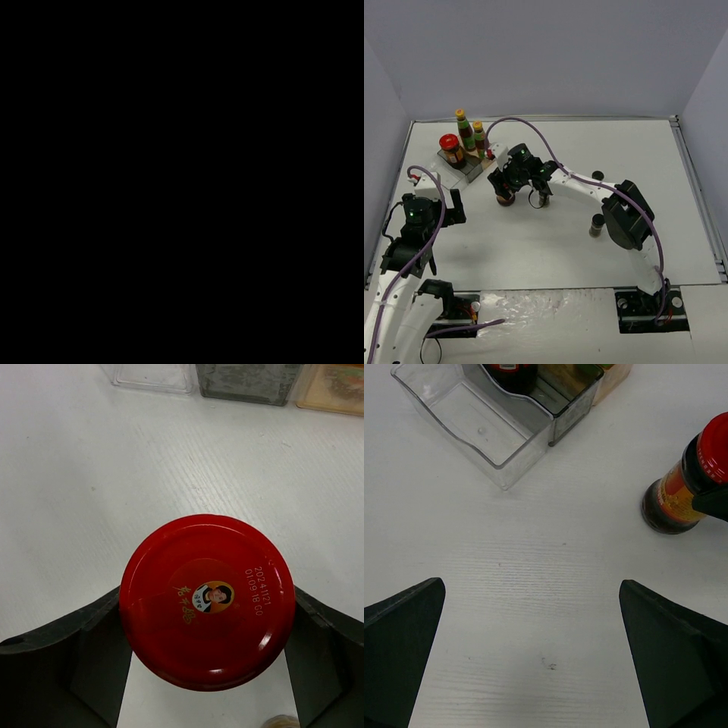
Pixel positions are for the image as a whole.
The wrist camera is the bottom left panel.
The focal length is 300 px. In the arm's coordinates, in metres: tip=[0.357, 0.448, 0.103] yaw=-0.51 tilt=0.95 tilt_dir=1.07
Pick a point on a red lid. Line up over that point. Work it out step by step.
Red lid: at (208, 600)
Spot straight below the gripper: (207, 586)
Offset right in the picture ≈ 0.001 m
Offset up in the picture ≈ -0.003 m
Picture right, in the arm's axes = (cos(yaw), sin(yaw)) = (cos(-0.51), sin(-0.51)) = (0.873, -0.488)
Picture up, in the arm's axes = (-sin(yaw), cos(yaw)) = (0.488, 0.873)
Move = offset right * picture right + offset up * picture up = 0.001 * (0.873, -0.488) + (-0.003) * (0.488, 0.873) = (-0.001, -0.003) m
Target = tip + move = (0.357, 0.448) + (-0.001, -0.003) = (0.356, 0.445) m
Distance to move = sqrt((-0.001)^2 + (-0.003)^2) = 0.003 m
Lined up to begin with (within 0.02 m)? 0.003 < 0.02, so yes
